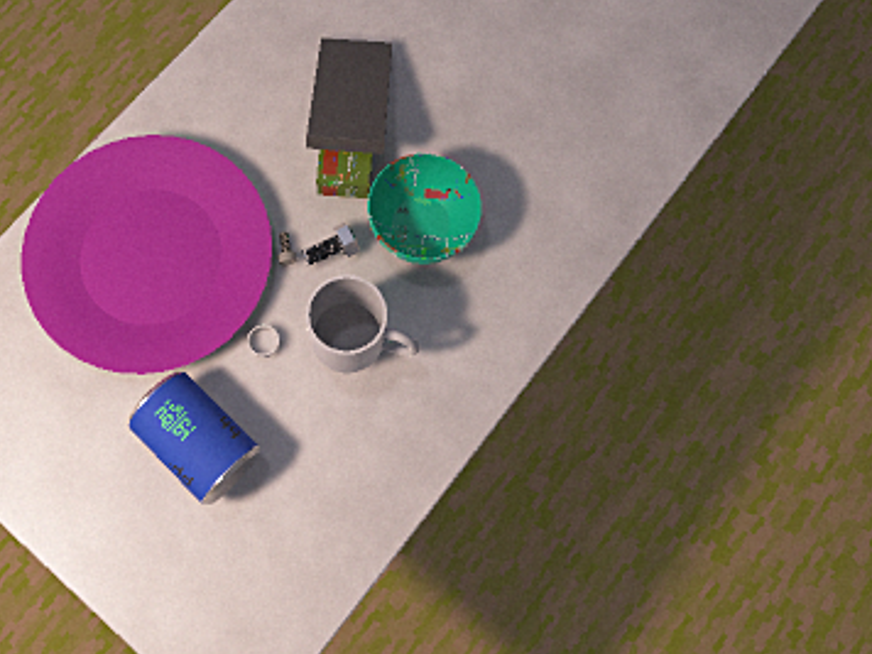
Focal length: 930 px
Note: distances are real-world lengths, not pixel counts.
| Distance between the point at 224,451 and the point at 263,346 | 0.134 meters |
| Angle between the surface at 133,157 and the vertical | 65 deg |
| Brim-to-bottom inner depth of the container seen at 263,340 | 0.013 meters |
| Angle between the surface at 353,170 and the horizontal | 1 deg |
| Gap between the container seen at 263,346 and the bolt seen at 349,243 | 0.074 meters |
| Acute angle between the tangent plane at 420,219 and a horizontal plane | 0 deg |
